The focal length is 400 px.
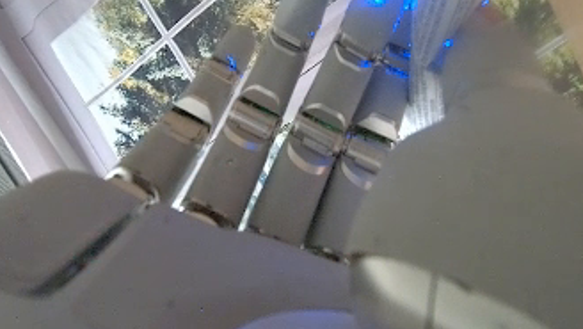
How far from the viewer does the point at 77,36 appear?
2.218 feet

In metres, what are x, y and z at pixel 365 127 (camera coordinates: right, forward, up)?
(0.023, 0.124, 0.011)

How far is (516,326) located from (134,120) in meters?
0.718

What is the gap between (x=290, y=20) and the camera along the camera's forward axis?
5.11 inches

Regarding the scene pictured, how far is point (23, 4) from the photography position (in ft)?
2.244

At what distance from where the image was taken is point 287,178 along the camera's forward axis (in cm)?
11.5

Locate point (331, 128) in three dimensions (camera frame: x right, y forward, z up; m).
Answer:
(0.012, 0.121, 0.010)

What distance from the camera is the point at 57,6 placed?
2.198 feet

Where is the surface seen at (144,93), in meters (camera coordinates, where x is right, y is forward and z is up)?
(-0.249, 0.674, 0.113)

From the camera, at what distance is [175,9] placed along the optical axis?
62.5 cm

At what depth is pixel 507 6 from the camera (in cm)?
52.4

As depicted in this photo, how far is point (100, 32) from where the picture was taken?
66.4cm

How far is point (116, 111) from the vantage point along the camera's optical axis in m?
0.694
